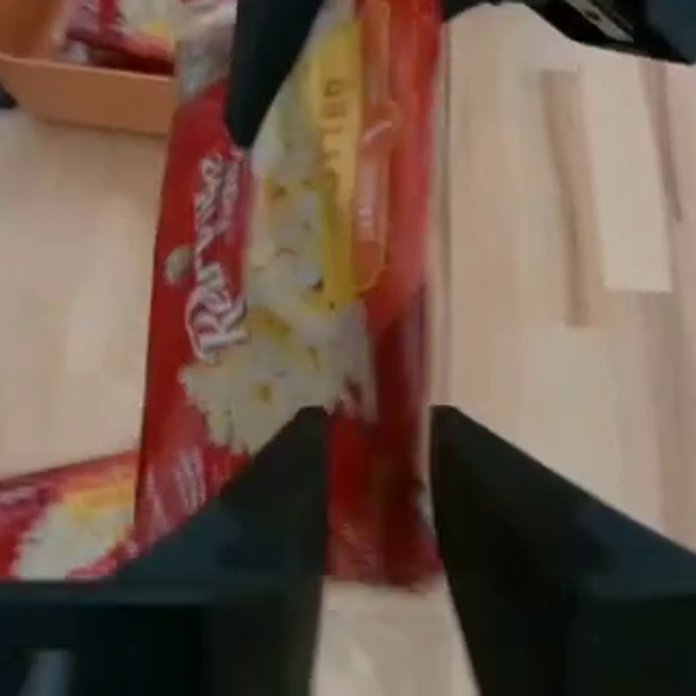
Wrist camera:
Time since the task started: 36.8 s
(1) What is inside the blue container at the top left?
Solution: The container at the top left is orange, not blue, and it has a red packet in it.
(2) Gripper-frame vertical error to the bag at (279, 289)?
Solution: 12 millimetres up
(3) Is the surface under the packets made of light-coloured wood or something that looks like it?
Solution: Yes, the surface looks like light-coloured wood.
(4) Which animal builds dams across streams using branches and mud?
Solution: Beavers build dams across streams using branches and mud.
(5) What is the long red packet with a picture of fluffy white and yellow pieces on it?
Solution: A bag of microwave popcorn
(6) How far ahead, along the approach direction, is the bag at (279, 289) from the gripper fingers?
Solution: ~34 millimetres
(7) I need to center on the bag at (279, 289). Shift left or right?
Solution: Left
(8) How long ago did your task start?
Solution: Your task started 36.8 seconds ago.
